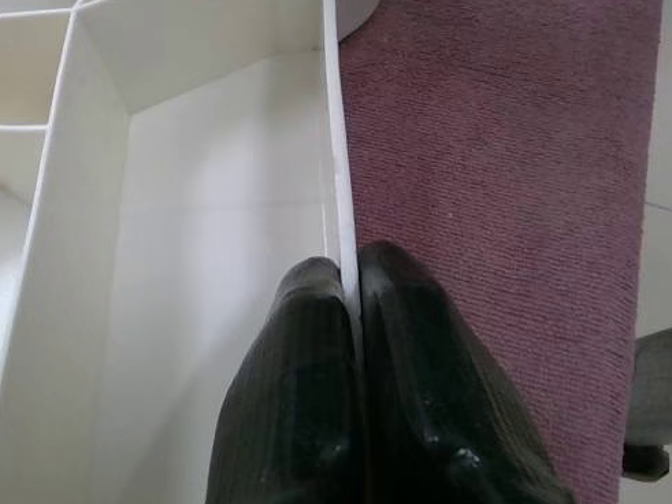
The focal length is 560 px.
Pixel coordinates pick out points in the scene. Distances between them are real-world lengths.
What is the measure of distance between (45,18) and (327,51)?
7.3 cm

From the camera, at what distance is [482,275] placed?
132 millimetres

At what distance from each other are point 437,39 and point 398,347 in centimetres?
12.6

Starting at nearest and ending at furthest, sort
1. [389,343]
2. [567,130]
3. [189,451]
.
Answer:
[389,343] < [189,451] < [567,130]

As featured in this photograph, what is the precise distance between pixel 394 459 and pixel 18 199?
138mm

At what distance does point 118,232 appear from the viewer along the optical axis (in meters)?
0.146

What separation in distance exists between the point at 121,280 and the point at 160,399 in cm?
3.4

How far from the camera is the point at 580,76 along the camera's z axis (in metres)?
0.158

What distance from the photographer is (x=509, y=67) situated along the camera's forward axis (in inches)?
6.32

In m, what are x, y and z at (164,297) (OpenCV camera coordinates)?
(-0.043, 0.011, 0.137)

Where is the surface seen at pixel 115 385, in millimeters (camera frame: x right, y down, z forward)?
(-50, 30, 126)

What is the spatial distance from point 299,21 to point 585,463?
136 mm

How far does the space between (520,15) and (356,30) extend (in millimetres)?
50

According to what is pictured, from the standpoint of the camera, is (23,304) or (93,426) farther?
(93,426)

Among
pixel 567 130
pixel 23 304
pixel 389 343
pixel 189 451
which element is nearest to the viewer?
pixel 389 343

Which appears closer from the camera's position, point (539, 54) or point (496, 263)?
point (496, 263)

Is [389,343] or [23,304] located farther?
[23,304]

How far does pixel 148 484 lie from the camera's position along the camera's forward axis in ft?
0.382

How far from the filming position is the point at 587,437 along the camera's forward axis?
0.379 feet

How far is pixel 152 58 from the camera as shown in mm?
154

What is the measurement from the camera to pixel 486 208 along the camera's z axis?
14.0cm

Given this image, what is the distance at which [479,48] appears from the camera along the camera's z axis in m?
0.164

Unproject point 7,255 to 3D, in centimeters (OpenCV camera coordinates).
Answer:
(-8.9, 0.1, 14.6)
